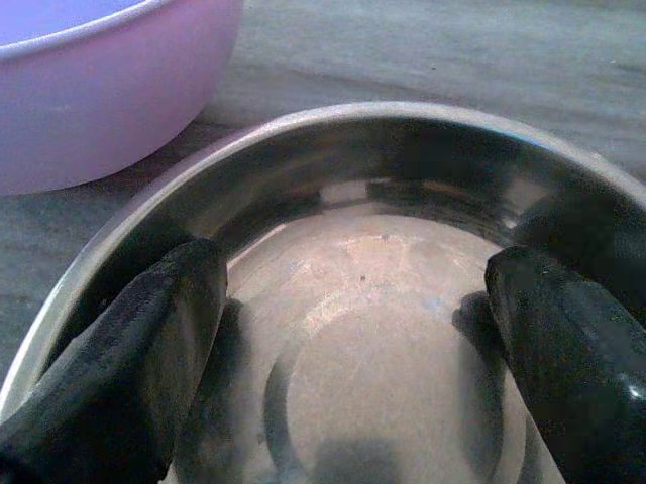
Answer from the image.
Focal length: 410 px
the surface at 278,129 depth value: 9.9 cm
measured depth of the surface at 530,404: 7.8 cm
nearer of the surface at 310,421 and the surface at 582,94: the surface at 310,421
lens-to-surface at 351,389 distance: 9.5 cm
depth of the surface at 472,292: 10.9 cm
